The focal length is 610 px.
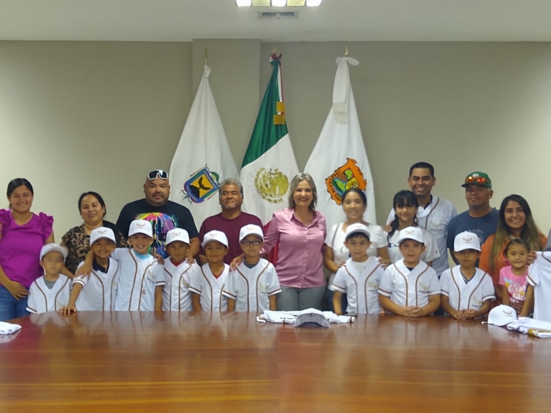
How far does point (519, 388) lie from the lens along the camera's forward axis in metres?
2.04

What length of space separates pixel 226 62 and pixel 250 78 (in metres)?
0.25

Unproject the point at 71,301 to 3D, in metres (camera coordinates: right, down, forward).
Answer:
(-1.31, 0.61, 3.92)

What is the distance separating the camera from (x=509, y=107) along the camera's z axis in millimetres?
5590

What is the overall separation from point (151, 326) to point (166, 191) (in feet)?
4.89

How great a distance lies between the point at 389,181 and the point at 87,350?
12.1ft

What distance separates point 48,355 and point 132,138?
11.3ft

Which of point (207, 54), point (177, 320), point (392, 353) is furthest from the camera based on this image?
point (207, 54)

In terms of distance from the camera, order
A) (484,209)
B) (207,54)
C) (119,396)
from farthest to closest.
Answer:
(207,54)
(484,209)
(119,396)

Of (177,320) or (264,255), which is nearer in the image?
(177,320)

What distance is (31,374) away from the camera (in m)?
2.13

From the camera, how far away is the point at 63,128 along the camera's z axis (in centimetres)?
566

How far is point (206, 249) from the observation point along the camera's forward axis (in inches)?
167

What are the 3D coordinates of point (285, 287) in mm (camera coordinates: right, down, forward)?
(74, 583, 4422)

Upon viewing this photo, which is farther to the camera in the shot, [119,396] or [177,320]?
[177,320]

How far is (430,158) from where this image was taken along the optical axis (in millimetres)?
5633

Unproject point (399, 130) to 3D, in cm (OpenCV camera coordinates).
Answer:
(114, -69, 562)

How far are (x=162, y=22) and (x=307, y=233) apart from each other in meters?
2.14

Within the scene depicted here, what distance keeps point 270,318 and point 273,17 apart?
2.62 m

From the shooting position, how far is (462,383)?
2.08 meters

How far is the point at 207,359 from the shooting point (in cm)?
241

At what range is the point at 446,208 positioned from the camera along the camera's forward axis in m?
4.64

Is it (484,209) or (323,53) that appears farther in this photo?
(323,53)
